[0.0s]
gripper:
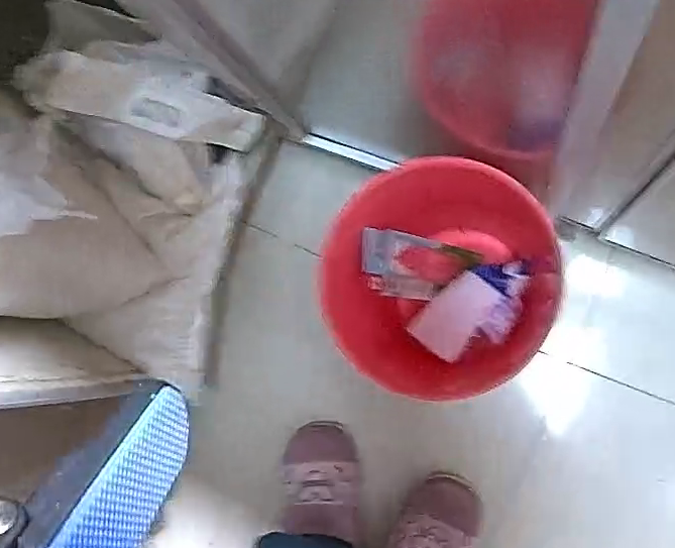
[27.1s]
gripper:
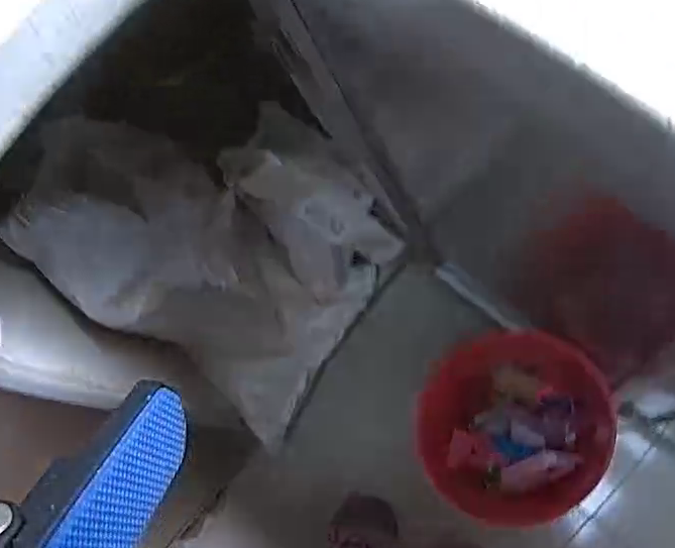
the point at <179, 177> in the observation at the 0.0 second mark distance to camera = 62.6 centimetres
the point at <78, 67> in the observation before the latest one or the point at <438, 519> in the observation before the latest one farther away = the point at <438, 519> in the observation before the latest one
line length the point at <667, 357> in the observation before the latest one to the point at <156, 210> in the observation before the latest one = 59.9 centimetres
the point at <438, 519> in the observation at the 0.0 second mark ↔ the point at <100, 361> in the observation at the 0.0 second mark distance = 39.9 centimetres
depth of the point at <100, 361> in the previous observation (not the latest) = 62.5 centimetres
